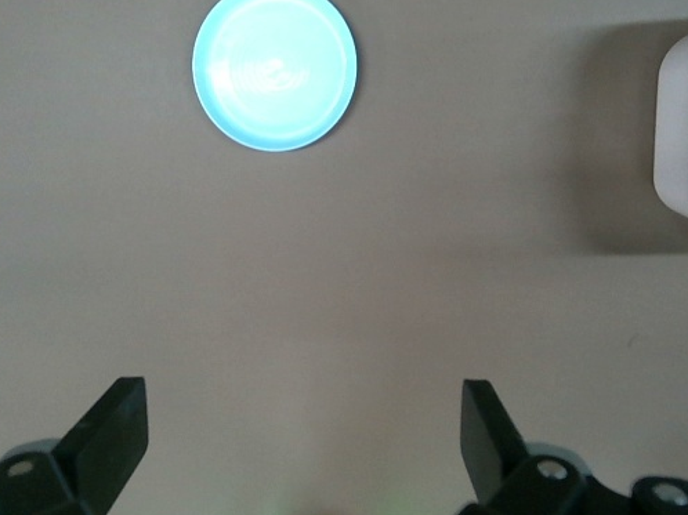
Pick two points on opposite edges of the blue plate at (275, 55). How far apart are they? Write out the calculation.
True size ≈ 18.4 cm
Opposite edges: (192, 65), (355, 65)
Size in pixels = 355 − 192 = 163 px
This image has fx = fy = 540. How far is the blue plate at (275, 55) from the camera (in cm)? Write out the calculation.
Distance = focal length × true size / size in pixels = 540 × 18.4 / 163 = 61.0 cm
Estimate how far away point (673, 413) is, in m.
0.643
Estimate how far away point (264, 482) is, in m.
0.705
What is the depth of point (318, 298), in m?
0.654
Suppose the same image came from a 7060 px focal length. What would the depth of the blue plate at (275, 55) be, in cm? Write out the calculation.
Distance = focal length × true size / size in pixels = 7060 × 18.4 / 163 = 797.0 cm
